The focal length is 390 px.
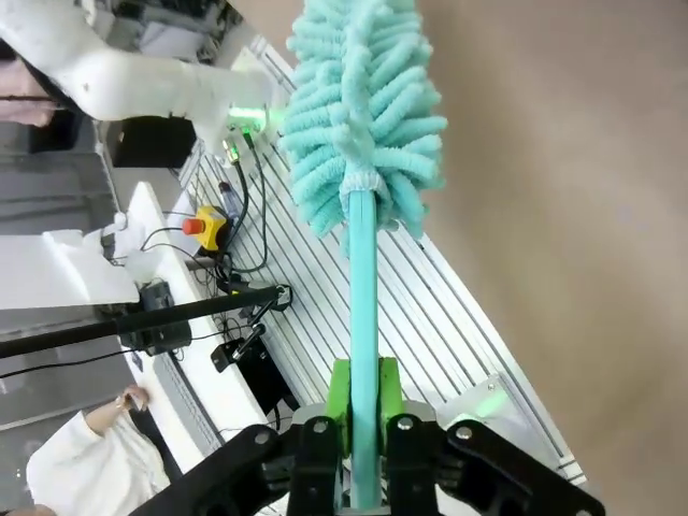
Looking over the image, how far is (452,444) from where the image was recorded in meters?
0.094

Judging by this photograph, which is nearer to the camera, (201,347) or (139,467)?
(201,347)

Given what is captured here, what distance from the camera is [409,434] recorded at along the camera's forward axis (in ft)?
0.325

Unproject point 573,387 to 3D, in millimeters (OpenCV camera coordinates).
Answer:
(235, 123, 332)

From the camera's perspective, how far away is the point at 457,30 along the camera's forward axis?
35.9 cm

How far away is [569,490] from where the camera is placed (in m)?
0.071

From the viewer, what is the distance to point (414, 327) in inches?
23.81

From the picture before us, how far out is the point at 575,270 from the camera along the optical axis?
324 millimetres

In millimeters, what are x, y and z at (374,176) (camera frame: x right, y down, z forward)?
(11, -30, 129)

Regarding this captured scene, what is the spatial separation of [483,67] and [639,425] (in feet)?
1.328

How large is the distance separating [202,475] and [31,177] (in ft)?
12.948

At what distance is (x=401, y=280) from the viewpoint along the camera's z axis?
61.2 cm

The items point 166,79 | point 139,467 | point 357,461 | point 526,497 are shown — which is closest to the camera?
point 526,497

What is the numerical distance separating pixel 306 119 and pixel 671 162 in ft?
1.093

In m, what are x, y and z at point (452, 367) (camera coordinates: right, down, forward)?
(0.169, 0.155, 0.570)

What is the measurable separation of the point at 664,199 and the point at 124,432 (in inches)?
63.10

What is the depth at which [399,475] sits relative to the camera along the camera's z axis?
8.4 cm

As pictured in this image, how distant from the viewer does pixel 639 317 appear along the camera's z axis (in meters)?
0.287

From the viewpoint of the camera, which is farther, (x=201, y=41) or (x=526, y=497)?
(x=201, y=41)

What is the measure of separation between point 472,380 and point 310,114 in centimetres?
51.6

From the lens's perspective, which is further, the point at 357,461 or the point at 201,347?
the point at 201,347

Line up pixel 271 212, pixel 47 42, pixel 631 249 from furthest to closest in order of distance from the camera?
pixel 271 212 → pixel 47 42 → pixel 631 249

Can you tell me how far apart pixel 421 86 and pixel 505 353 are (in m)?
0.477
